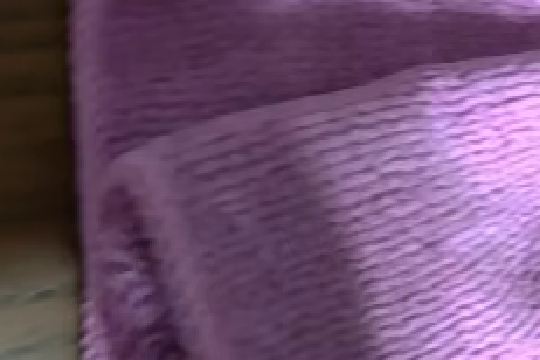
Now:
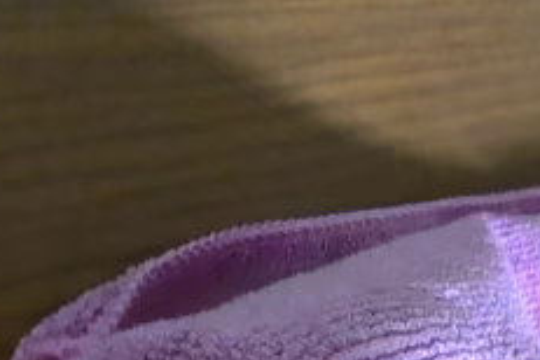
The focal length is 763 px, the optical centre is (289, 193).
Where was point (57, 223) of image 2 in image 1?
out of view
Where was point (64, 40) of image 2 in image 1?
out of view
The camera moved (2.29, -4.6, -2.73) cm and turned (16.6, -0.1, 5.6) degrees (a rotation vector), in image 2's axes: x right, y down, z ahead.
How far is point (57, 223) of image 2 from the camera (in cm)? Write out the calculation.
Match in image 1: out of view, so can't triangulate
Depth ≈ 15.5 cm
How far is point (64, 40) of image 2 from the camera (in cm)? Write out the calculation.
Match in image 1: out of view, so can't triangulate
Depth ≈ 16.0 cm
